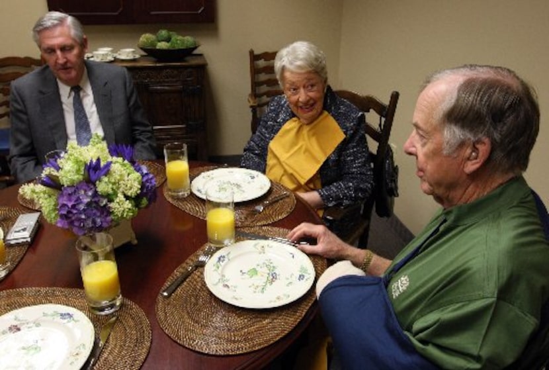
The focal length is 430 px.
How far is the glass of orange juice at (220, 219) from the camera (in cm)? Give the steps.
Edges: (218, 184), (221, 247)
Physical span ≈ 18.7 cm
Apparent span = sqrt((221 - 218)^2 + (247 - 184)^2) = 63 px
Distance from the camera = focal length * physical span / apparent span = 430 * 18.7 / 63 = 127.6 cm
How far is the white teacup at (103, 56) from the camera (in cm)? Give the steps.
Edges: (92, 56), (112, 56)
Physical span ≈ 14.5 cm
Apparent span = 112 - 92 = 20 px
Distance from the camera = focal length * physical span / apparent span = 430 * 14.5 / 20 = 311.8 cm
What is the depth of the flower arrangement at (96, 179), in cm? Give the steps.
Edges: (44, 218), (133, 150)
Physical span ≈ 28.3 cm
Apparent span = sqrt((133 - 44)^2 + (218 - 150)^2) = 112 px
Distance from the camera = focal length * physical span / apparent span = 430 * 28.3 / 112 = 108.7 cm
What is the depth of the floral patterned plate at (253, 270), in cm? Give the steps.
Edges: (203, 274), (316, 274)
Physical span ≈ 30.1 cm
Apparent span = 316 - 203 = 113 px
Distance from the camera = focal length * physical span / apparent span = 430 * 30.1 / 113 = 114.5 cm
